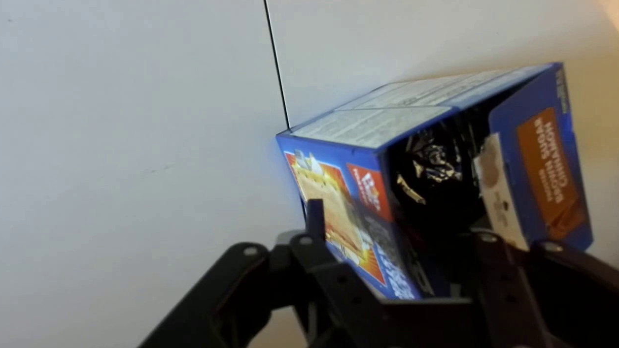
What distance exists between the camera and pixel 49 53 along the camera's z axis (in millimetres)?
196

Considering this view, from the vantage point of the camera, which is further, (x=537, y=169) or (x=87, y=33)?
(x=87, y=33)

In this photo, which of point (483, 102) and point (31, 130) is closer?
point (483, 102)

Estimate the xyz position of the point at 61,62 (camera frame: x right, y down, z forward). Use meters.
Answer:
(-0.135, -0.061, 0.199)

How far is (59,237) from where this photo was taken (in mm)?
211

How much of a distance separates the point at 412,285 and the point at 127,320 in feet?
0.606

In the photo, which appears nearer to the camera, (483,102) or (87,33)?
(483,102)

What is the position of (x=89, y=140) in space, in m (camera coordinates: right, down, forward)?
(-0.126, -0.020, 0.209)

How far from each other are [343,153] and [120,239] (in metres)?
0.155

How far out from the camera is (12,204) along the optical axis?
20.1 cm

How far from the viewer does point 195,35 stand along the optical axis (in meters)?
0.219

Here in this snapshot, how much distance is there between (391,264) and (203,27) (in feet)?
0.572

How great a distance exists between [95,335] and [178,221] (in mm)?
86

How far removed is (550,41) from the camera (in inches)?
12.55

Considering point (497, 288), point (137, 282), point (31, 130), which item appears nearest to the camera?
point (497, 288)

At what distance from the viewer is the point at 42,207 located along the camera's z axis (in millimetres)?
206

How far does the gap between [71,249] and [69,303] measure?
0.034m

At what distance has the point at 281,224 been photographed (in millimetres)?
257

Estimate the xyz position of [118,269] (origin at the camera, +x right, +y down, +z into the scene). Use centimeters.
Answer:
(-11.8, 5.9, 22.5)

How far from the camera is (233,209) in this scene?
0.799ft

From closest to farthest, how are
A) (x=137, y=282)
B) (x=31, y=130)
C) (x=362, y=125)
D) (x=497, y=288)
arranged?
(x=497, y=288), (x=362, y=125), (x=31, y=130), (x=137, y=282)

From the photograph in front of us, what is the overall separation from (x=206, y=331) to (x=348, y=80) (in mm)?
209

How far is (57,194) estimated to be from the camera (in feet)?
0.680
